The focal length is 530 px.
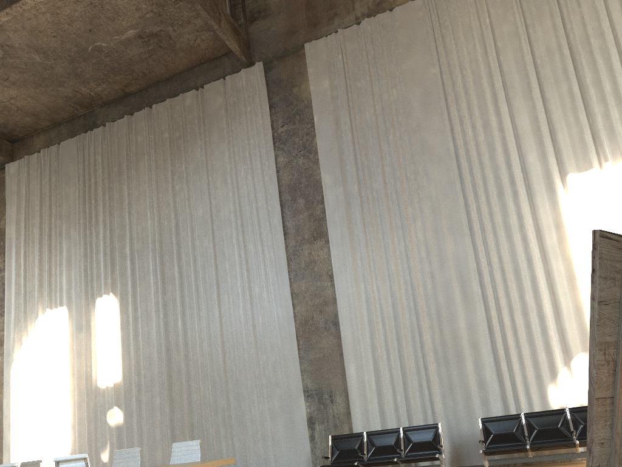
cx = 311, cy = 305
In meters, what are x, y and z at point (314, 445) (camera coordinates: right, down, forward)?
(0.06, 2.55, 9.77)

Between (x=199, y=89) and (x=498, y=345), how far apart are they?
27.8 feet

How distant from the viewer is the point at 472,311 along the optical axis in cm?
890

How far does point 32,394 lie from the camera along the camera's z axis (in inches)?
490

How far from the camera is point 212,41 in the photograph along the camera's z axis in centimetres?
1158

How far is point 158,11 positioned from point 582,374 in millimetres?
10235

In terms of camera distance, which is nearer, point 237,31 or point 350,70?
point 350,70

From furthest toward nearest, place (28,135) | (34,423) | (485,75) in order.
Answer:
1. (28,135)
2. (34,423)
3. (485,75)

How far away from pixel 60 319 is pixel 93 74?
5.66 meters

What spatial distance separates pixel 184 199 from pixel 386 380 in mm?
5908

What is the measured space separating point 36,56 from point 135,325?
610cm

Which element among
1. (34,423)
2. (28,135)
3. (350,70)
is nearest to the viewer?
(350,70)

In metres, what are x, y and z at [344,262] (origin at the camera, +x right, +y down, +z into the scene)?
(0.63, -0.80, 9.94)

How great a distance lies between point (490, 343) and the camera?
8.76 meters

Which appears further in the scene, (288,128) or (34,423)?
(34,423)

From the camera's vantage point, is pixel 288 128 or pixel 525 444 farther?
pixel 288 128

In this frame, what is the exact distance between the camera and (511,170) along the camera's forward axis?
29.5 ft

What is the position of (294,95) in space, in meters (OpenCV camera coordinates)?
(-0.35, -4.40, 11.15)

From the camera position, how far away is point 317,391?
32.5ft

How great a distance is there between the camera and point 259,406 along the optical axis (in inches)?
399

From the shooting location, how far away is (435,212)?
9.40 metres

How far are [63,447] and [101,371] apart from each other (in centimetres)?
190

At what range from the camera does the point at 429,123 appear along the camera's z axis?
9.72 metres
